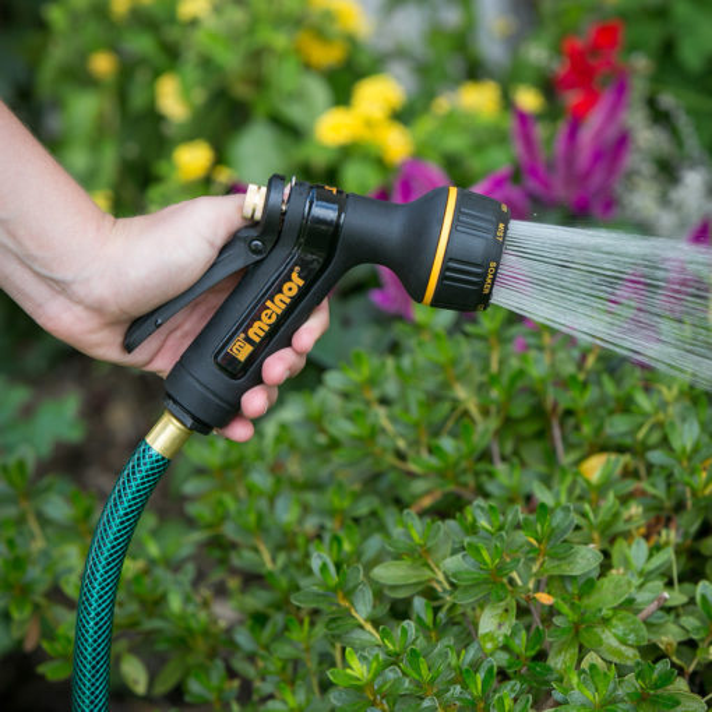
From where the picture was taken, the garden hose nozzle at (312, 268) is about 66.5 cm away.
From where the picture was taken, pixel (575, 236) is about 66.3 cm away.
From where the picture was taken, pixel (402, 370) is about 81.2 cm away.
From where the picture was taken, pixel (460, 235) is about 63.8 cm away.
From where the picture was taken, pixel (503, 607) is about 61.5 cm away.
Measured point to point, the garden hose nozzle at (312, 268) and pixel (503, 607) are 20.0 cm apart.
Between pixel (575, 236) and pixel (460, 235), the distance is 6.7 cm.
